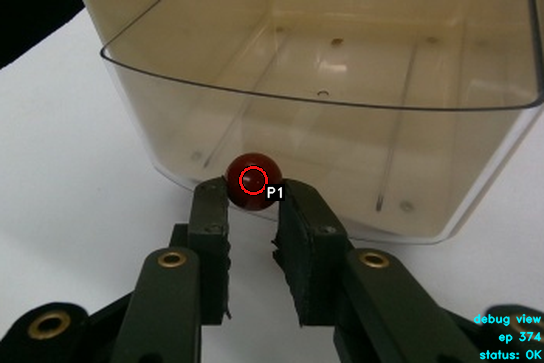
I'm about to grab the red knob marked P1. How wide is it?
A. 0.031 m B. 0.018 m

B

